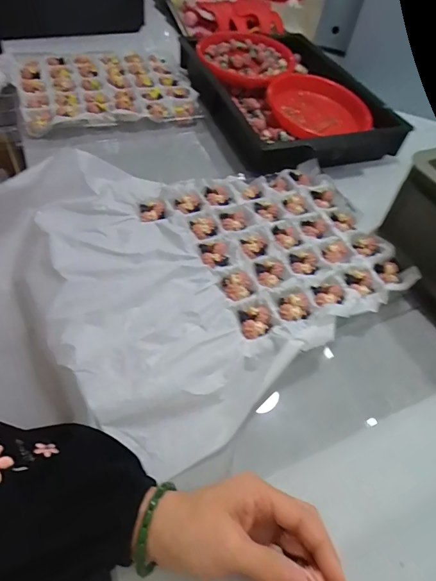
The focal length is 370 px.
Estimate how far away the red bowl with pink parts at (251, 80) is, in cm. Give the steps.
Edge pixels: (196, 55), (295, 64)
Actual size ≈ 18.9 cm
Apparent size = √((295 − 196)² + (64 − 55)²) = 99 px
Distance from the camera = focal length × actual size ÷ apparent size = 370 × 18.9 ÷ 99 = 70.6 cm
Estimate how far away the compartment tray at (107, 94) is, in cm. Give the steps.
Edge pixels: (18, 97), (189, 80)
Actual size ≈ 30.5 cm
Apparent size = √((189 − 18)² + (97 − 80)²) = 172 px
Distance from the camera = focal length × actual size ÷ apparent size = 370 × 30.5 ÷ 172 = 65.6 cm
